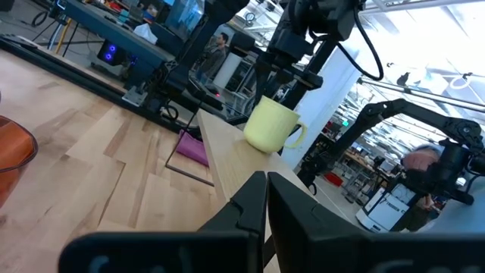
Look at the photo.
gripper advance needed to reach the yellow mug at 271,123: 12.9 inches
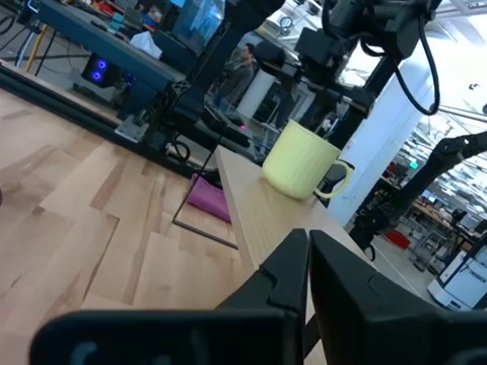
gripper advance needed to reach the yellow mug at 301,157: 13.3 inches
